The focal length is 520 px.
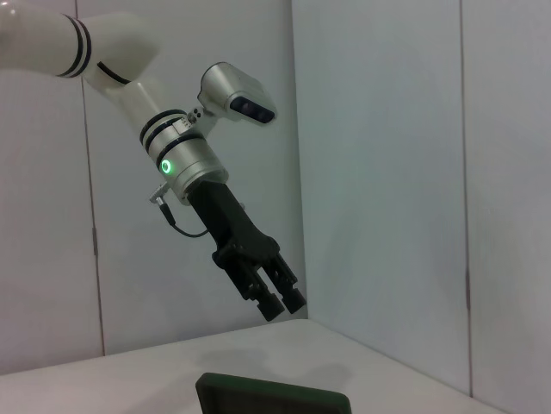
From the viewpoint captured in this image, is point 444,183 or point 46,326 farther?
point 46,326

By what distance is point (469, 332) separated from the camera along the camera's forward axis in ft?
1.99

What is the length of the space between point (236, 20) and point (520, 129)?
1.829 feet

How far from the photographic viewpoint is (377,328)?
77.0cm

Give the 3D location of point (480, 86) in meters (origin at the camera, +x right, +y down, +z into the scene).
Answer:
(0.212, -0.130, 0.559)

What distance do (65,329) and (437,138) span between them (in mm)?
616

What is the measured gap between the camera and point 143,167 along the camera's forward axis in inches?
33.65

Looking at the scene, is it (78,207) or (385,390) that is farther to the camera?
(78,207)

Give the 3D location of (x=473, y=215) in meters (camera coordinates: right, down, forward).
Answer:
(0.214, 0.007, 0.586)

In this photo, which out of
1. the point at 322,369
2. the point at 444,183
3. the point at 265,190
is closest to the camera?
the point at 444,183

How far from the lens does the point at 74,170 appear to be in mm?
814

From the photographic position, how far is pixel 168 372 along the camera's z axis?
29.05 inches

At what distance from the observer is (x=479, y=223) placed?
57.9 centimetres

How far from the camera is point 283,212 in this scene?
3.132 ft

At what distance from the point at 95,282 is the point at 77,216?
0.352 feet

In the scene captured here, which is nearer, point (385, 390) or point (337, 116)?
point (385, 390)

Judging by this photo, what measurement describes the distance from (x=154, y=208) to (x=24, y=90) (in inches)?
10.14

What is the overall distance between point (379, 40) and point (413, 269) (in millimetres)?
310

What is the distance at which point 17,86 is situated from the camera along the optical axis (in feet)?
2.55

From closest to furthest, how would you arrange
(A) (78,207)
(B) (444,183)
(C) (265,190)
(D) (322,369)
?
(B) (444,183) < (D) (322,369) < (A) (78,207) < (C) (265,190)

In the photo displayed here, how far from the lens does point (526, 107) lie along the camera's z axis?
512 millimetres

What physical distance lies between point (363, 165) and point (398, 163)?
78 mm

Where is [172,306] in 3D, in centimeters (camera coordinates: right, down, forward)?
(-18.2, 16.3, 87.9)
